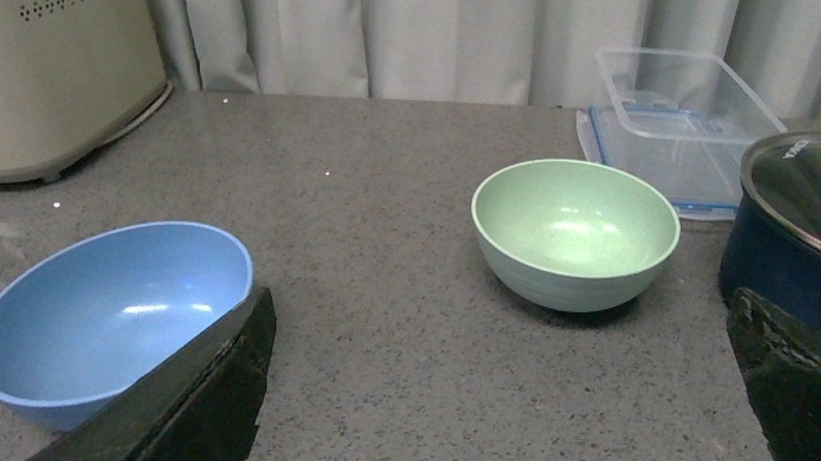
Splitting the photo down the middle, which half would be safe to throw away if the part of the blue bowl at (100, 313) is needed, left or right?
right
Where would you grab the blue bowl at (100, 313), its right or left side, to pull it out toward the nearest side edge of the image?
left
